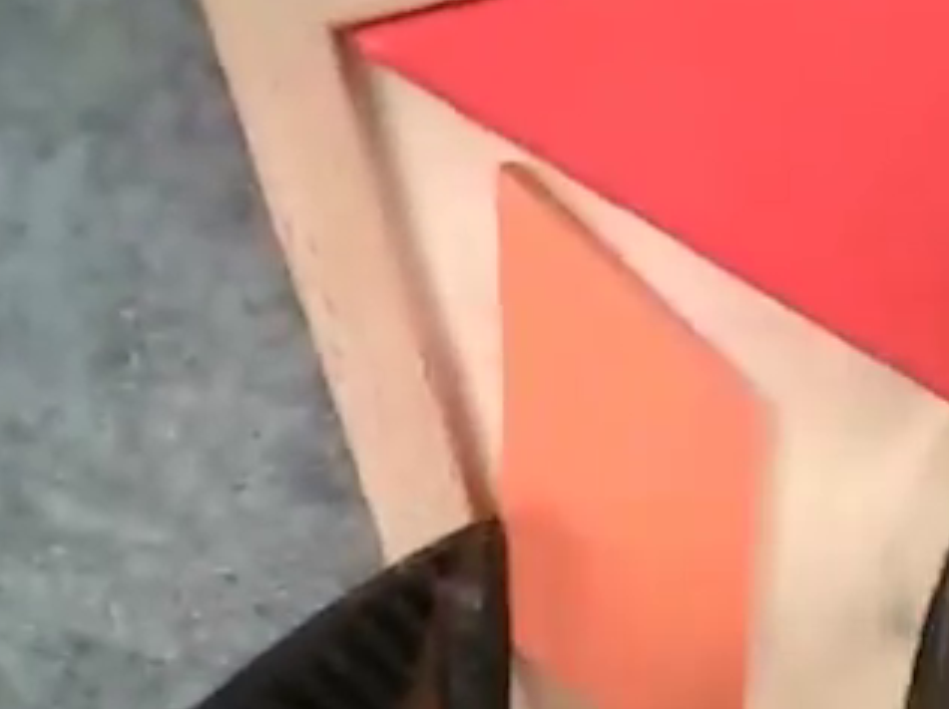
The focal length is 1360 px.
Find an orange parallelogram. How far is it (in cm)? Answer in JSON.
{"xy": [630, 504], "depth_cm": 14.3}
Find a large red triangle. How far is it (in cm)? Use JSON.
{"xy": [929, 115], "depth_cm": 12.8}
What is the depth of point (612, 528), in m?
0.144
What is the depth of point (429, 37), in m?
0.120
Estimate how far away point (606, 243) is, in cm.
13.4
